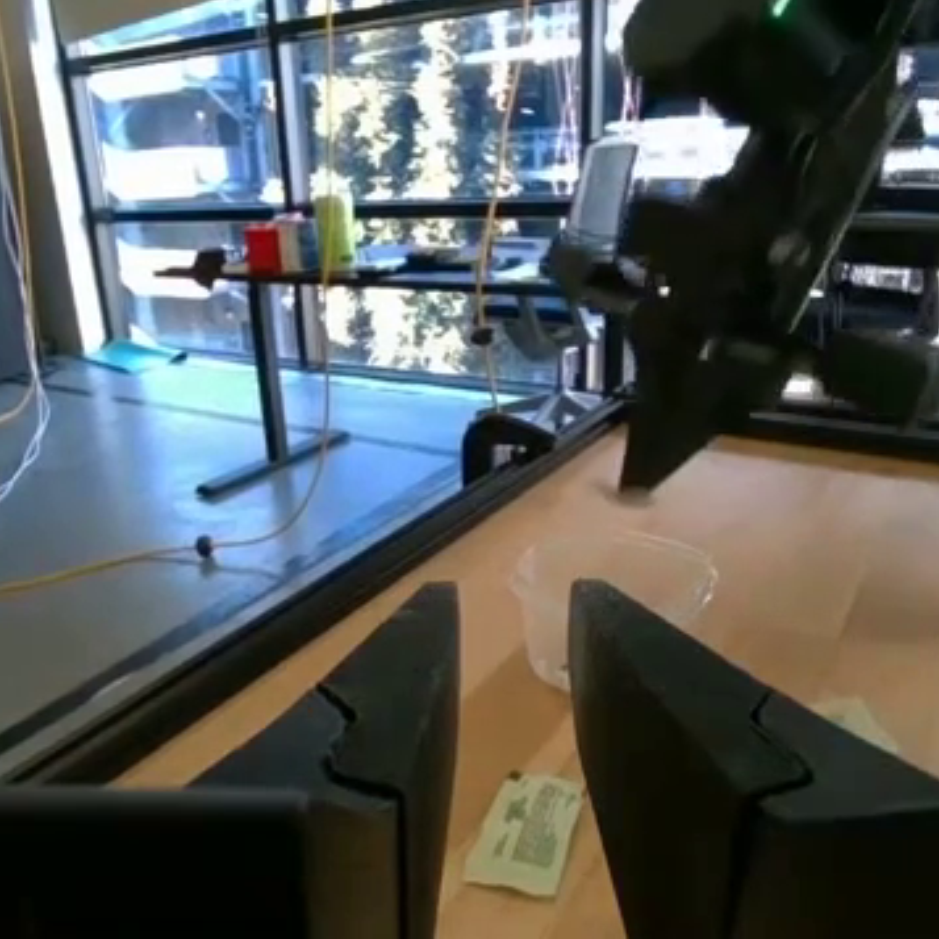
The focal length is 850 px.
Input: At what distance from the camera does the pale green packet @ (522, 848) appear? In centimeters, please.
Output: Approx. 31.6 cm.
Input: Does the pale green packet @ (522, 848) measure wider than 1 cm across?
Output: Yes.
